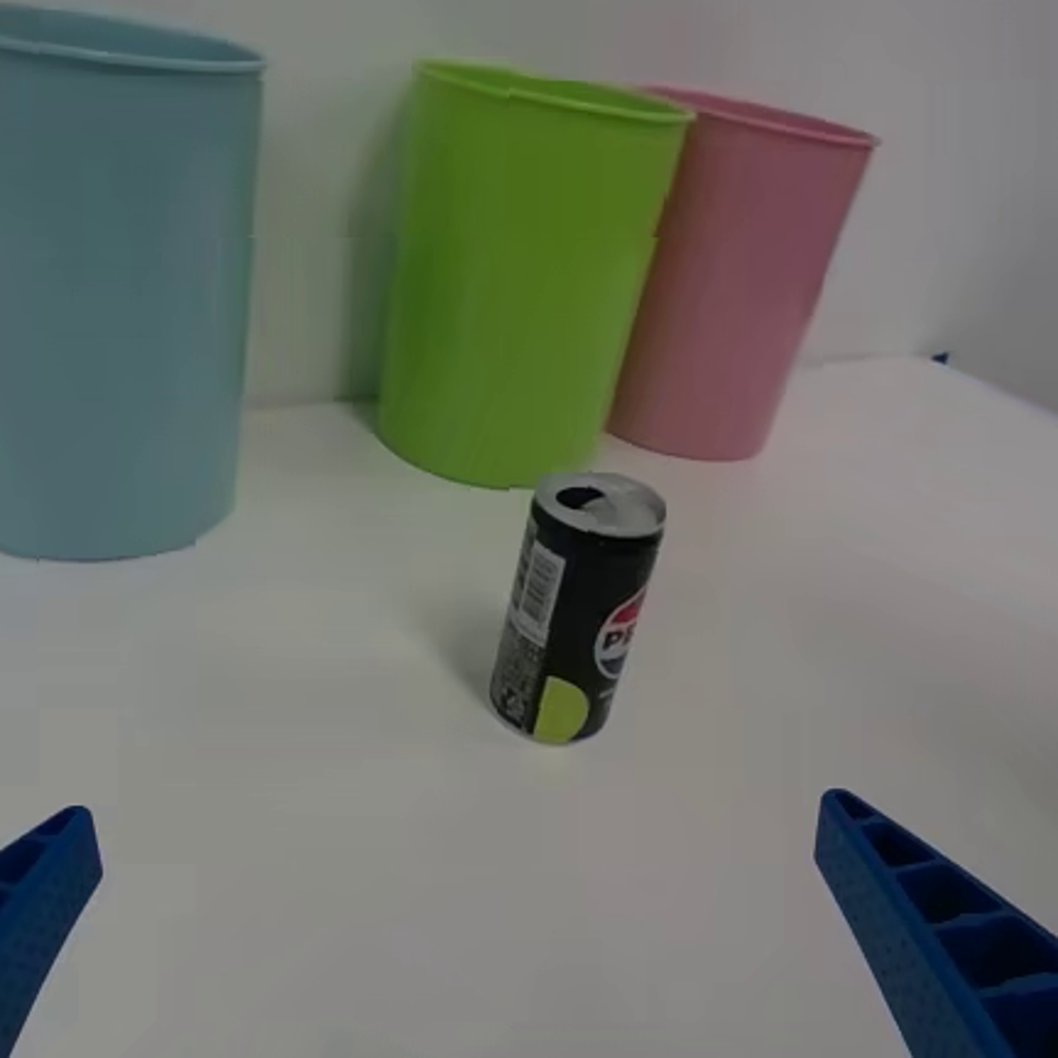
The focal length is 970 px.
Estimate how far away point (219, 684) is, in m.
0.401
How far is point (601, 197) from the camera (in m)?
0.511
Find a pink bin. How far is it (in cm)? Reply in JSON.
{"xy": [740, 273], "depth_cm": 61.7}
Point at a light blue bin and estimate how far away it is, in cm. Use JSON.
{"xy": [74, 273], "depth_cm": 38.7}
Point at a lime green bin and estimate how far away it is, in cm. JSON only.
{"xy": [525, 273], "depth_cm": 52.9}
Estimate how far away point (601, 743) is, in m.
0.406
